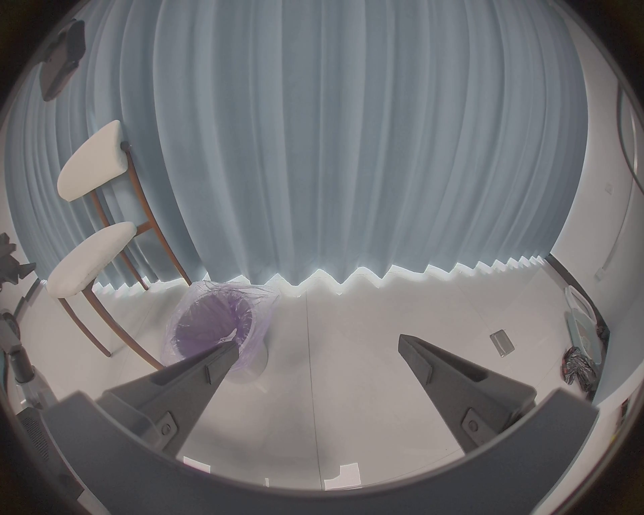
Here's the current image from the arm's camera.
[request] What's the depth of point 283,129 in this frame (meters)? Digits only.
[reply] 0.385
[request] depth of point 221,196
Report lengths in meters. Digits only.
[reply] 0.529
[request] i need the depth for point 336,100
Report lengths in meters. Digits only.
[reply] 0.373
